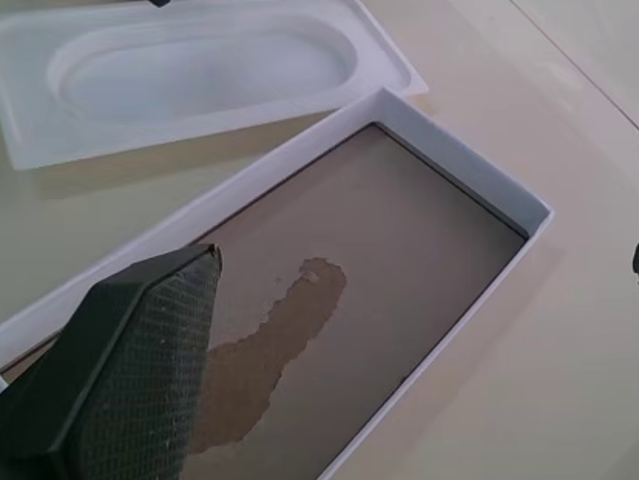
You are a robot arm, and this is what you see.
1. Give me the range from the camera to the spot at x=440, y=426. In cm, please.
19.8
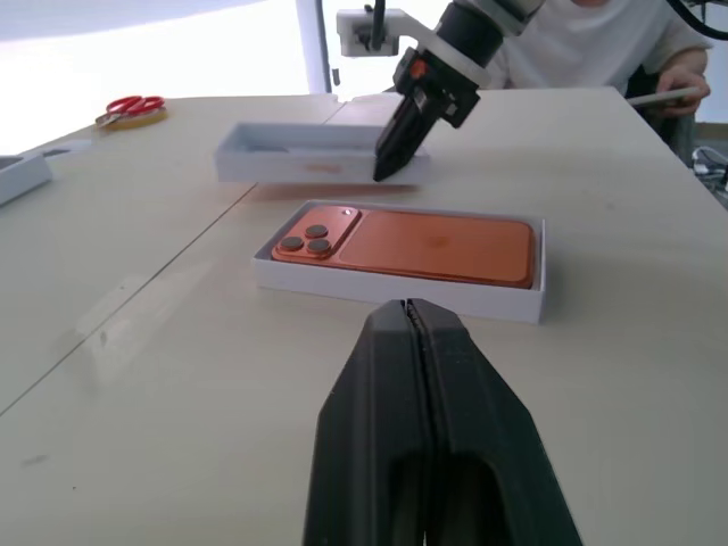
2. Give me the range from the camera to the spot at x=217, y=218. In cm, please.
39.0
